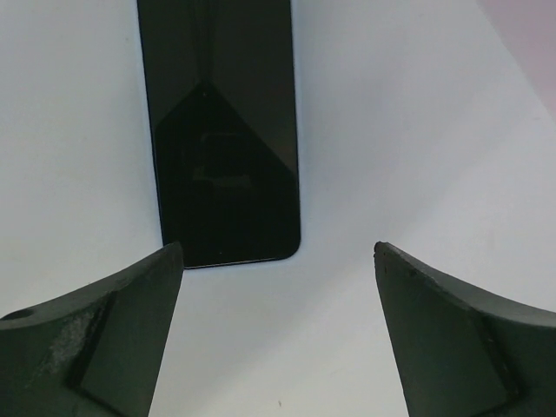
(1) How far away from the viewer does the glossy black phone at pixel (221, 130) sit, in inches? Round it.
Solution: The glossy black phone at pixel (221, 130) appears at a camera distance of 7 inches.
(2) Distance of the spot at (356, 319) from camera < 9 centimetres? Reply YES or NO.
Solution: NO
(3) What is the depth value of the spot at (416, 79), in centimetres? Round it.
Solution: The camera sees the spot at (416, 79) at a depth of 18 centimetres.
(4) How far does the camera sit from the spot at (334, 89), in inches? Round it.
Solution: The depth of the spot at (334, 89) is 7 inches.
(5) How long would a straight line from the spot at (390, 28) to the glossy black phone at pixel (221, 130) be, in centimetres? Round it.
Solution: Between the spot at (390, 28) and the glossy black phone at pixel (221, 130), the distance is 10 centimetres.
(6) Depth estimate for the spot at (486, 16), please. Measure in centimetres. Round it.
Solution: The z-distance from the camera to the spot at (486, 16) is 18 centimetres.
